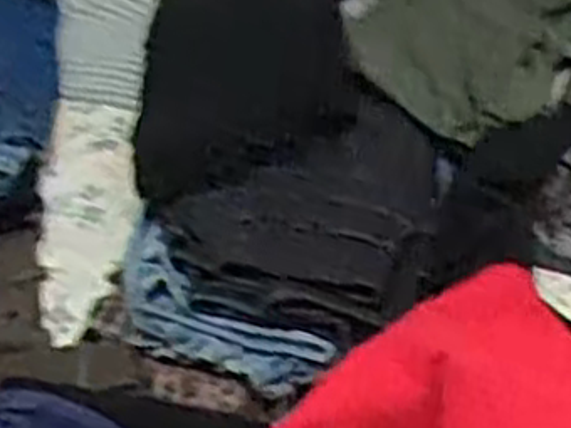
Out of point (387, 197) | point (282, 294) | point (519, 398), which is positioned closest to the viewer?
point (519, 398)

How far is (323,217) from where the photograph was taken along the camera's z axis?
3.171 ft

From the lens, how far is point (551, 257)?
1.075 metres

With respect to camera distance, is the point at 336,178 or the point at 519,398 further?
the point at 336,178

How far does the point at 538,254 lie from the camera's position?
1.081 metres

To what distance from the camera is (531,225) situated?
1.091m

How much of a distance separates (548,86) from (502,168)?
89 millimetres

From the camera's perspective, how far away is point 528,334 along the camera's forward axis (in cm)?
90.9

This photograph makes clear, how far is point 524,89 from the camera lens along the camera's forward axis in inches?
43.41

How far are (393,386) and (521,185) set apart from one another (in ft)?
1.218

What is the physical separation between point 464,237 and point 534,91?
16.9 centimetres

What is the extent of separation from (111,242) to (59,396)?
9.66 inches

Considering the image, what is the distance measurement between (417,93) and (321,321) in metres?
0.280

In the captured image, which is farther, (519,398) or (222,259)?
(222,259)

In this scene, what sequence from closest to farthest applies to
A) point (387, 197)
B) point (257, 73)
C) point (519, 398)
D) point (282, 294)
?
point (519, 398) < point (282, 294) < point (387, 197) < point (257, 73)

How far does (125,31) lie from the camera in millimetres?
1322

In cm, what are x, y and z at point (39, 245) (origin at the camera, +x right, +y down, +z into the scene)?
(-22.4, 2.9, 113.5)

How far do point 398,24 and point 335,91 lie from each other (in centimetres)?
11.3

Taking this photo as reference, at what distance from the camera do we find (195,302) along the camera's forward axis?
0.953 m

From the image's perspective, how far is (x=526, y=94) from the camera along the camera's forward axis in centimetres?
109.8

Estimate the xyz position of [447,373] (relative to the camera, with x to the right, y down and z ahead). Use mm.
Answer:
(110, 109, 811)

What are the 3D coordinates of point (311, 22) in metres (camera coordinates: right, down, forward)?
(0.027, -0.200, 1.248)
